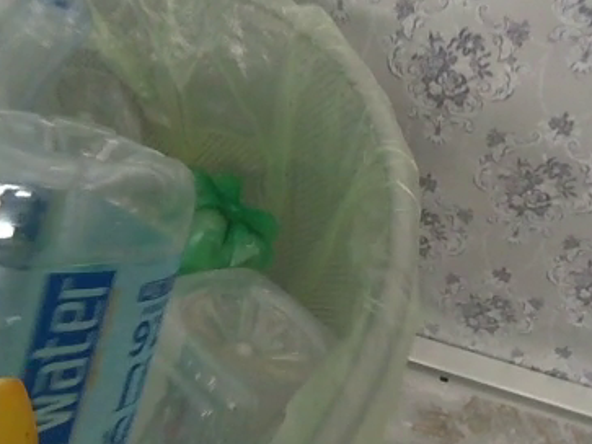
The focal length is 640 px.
Across and up/down, how far is the blue-labelled bottle located at (35, 235) from where the TCP is pointing? Report lengths in centimeters. Digits only. Count right and down as positive. -6.3, -0.3
To center the gripper on the bin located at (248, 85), go left or right? left
how far is the bin in front of gripper along the direction its pointing
Report lengths in centimeters. Digits only. 18.1
gripper pushed 1.8 centimeters where it points... still short of the blue-labelled bottle located at (35, 235)? yep
